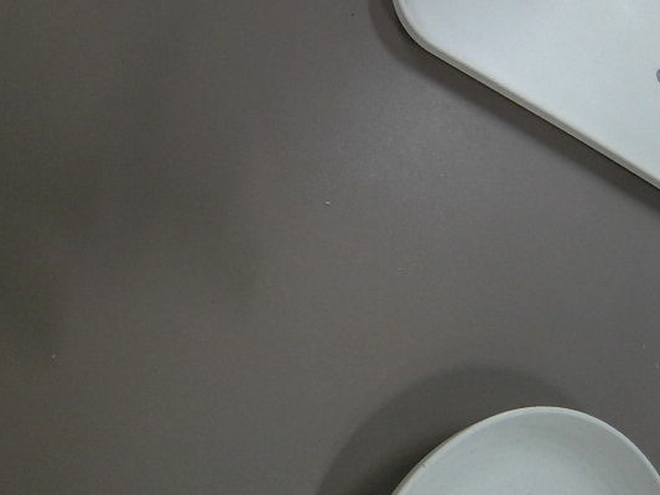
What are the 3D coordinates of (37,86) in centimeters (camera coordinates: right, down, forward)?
(-12.0, -6.6, 23.6)

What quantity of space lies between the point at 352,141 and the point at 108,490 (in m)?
0.188

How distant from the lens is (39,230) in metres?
0.229

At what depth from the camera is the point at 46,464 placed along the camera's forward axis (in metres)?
0.219

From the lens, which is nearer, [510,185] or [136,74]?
[136,74]

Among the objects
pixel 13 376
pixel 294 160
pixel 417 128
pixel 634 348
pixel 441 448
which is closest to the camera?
pixel 13 376

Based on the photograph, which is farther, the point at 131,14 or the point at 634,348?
the point at 634,348

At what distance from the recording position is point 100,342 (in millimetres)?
232

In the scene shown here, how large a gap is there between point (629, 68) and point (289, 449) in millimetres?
307

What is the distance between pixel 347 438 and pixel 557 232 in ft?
0.546

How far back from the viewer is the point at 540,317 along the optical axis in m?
0.313

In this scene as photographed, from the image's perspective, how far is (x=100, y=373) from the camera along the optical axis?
23.1 cm

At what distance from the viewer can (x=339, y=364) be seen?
268 mm

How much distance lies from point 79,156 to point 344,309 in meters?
0.134

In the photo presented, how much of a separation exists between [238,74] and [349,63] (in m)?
0.058

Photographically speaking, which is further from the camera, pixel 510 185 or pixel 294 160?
pixel 510 185

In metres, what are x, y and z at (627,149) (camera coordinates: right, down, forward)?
(0.179, -0.059, 0.348)

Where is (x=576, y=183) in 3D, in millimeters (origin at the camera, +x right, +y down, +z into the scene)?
(143, -37, 335)

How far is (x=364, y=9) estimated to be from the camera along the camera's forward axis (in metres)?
0.298

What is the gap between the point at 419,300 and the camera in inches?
11.32

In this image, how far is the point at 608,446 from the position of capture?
0.290 m

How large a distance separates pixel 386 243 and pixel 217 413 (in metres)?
0.113

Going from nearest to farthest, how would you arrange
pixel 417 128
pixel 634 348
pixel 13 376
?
1. pixel 13 376
2. pixel 417 128
3. pixel 634 348
